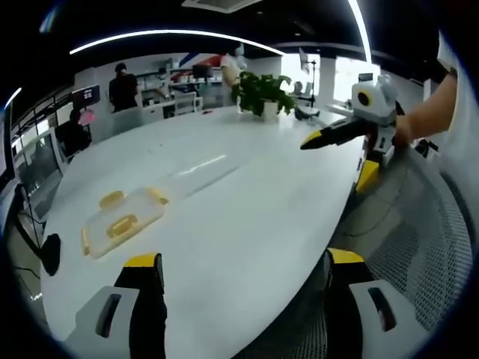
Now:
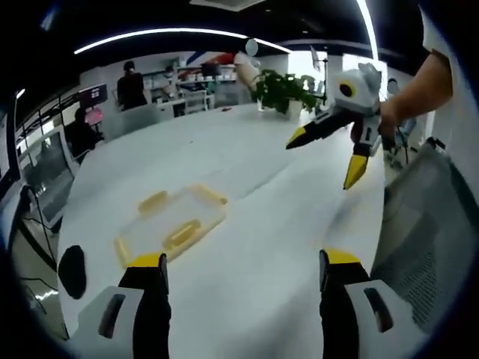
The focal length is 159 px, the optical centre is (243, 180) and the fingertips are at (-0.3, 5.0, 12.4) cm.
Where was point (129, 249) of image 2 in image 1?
[88, 236]
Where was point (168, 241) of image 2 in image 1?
[111, 230]
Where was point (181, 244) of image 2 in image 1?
[122, 233]
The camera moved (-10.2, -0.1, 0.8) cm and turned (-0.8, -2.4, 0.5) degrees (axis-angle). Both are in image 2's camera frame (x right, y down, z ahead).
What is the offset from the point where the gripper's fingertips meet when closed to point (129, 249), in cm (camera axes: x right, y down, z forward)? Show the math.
In image 1: (88, 236)
Lens distortion: too large to triangulate
Estimated depth ≈ 18.2 cm
Right of the camera ≈ -17.7 cm
Down from the camera ≈ 10.7 cm
Offset = (right, down, depth) - fingertips = (-17.7, 10.7, 18.2) - (-0.3, 5.0, 12.4) = (-17.4, 5.7, 5.8) cm
Would closing now pinch that exact spot? no
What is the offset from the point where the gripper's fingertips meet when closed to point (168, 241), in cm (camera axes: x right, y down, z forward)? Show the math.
In image 1: (111, 230)
Lens distortion: too large to triangulate
Estimated depth ≈ 17.2 cm
Right of the camera ≈ -9.3 cm
Down from the camera ≈ 7.6 cm
Offset = (right, down, depth) - fingertips = (-9.3, 7.6, 17.2) - (-0.3, 5.0, 12.4) = (-9.0, 2.6, 4.8) cm
Would closing now pinch that exact spot? no
